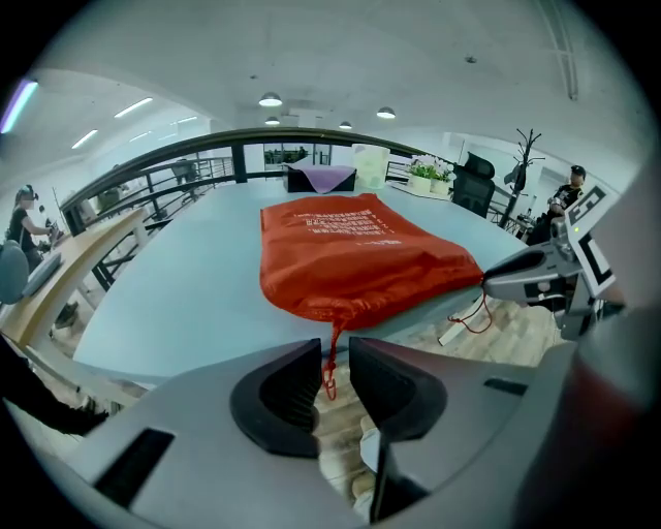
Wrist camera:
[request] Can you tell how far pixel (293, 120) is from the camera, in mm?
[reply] I'd say 4358 millimeters.
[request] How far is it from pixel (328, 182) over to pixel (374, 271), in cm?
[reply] Around 44.3 centimeters.
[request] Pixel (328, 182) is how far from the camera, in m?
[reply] Somewhere near 0.485 meters.
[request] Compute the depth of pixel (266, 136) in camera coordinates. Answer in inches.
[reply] 23.8 inches or so.
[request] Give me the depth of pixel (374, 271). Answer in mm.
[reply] The depth is 140 millimeters.
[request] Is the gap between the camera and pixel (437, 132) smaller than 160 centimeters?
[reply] no
